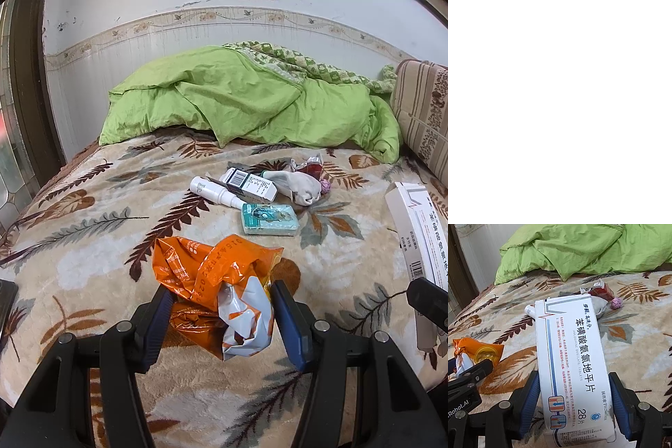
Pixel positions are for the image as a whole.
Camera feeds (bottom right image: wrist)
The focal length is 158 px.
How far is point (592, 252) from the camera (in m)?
0.567
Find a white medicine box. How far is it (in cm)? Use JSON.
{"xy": [576, 369], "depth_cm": 11.1}
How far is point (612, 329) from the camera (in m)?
0.323
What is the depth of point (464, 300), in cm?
96.4
